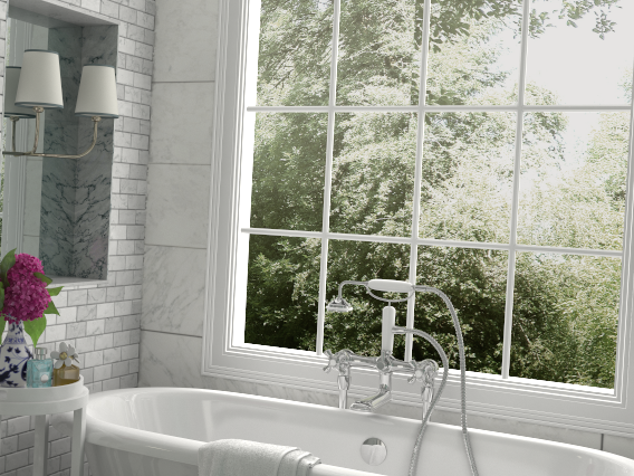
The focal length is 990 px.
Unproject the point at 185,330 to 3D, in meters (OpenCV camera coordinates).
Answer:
(-0.58, 0.41, 4.33)

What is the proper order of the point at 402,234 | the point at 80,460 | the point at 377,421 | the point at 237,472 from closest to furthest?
the point at 237,472 < the point at 80,460 < the point at 377,421 < the point at 402,234

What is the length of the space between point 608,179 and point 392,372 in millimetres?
5349

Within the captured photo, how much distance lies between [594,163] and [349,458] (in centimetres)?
559

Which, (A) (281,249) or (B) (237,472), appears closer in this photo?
(B) (237,472)

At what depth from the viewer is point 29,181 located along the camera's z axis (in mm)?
3945

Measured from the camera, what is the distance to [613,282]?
28.1 feet

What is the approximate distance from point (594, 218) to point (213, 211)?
517 cm

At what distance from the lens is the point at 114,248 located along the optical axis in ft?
13.8

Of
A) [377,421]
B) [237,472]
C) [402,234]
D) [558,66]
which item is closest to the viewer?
[237,472]

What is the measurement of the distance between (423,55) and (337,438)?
1.52 m

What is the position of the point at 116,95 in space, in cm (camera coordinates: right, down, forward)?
(-82, -58, 398)

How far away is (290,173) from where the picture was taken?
974 centimetres

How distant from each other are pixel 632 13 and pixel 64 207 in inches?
234

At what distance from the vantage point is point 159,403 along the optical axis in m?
3.90

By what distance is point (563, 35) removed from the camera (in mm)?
8708

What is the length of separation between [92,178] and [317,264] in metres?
5.56

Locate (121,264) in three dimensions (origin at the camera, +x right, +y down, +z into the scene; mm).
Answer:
(-854, 115, 4258)

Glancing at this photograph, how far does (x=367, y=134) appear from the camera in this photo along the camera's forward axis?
9422mm

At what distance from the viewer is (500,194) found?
8.93 m

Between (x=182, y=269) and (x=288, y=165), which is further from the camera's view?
(x=288, y=165)

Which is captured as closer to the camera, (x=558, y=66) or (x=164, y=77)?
(x=164, y=77)

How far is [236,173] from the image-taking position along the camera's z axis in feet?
13.9
